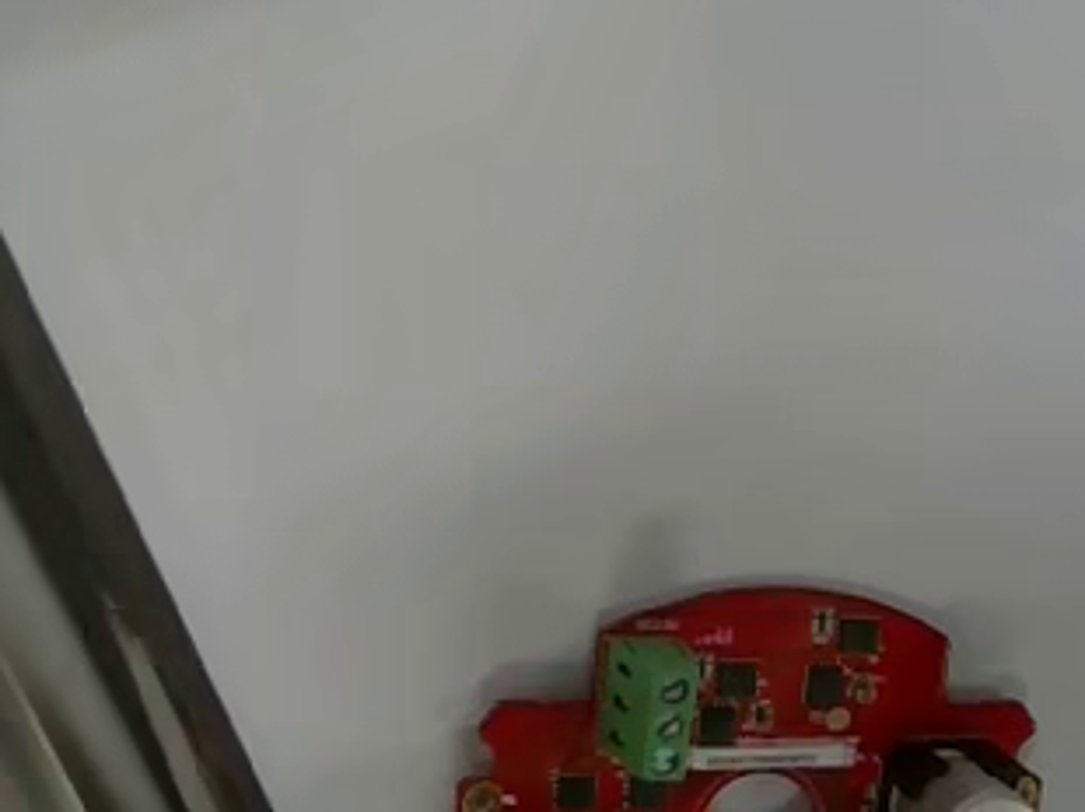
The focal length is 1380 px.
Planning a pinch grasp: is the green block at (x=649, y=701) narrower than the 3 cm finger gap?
Yes
